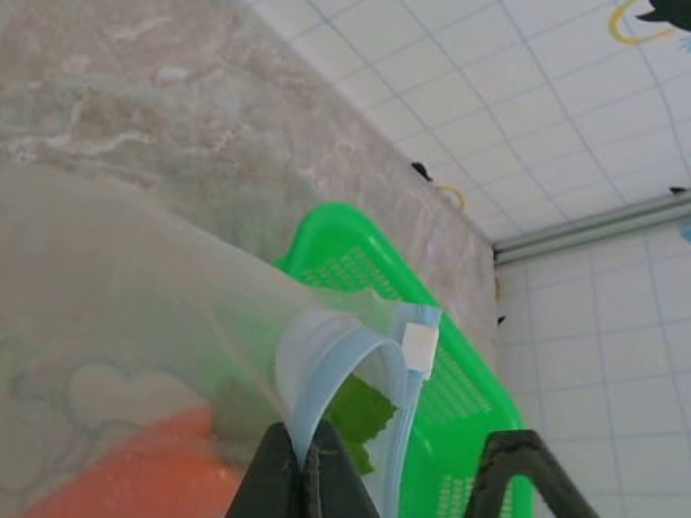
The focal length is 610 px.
closest between pixel <422, 325> and pixel <64, 162>: Pixel <422, 325>.
closest between pixel <316, 240> and pixel <366, 176>: Pixel <316, 240>.
closest between pixel <343, 199> and pixel <129, 59>: Pixel <129, 59>.
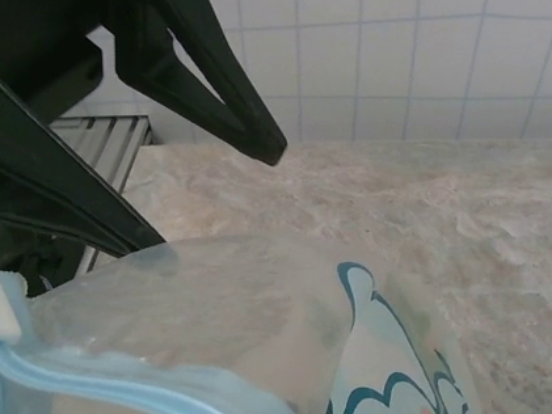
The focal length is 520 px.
closest between pixel <199, 167> and pixel <214, 114>: Pixel <214, 114>.
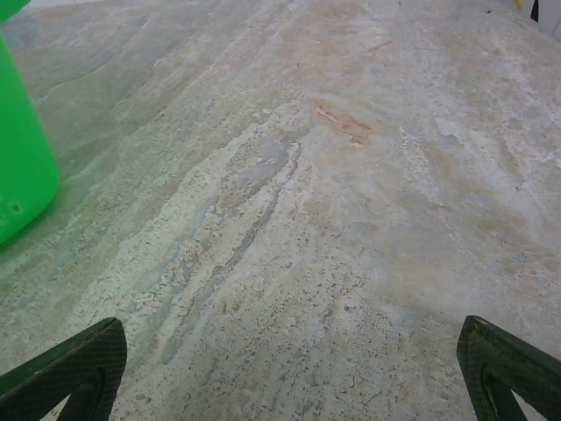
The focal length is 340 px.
closest between pixel <498, 253> and pixel <164, 369>: Pixel <164, 369>.
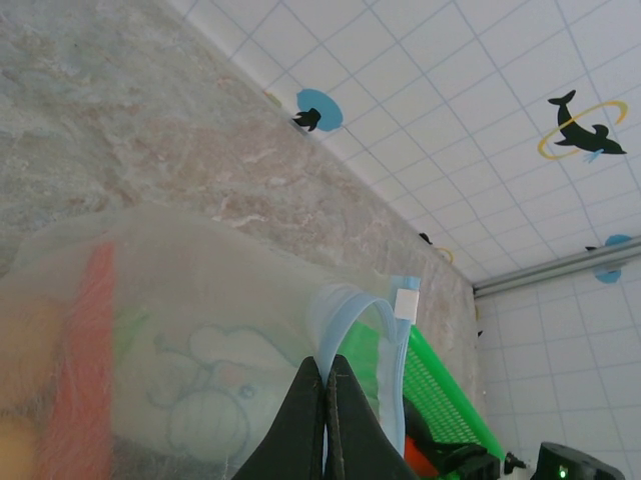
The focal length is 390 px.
closest between pixel <486, 430> and pixel <619, 377>: Pixel <486, 430>.
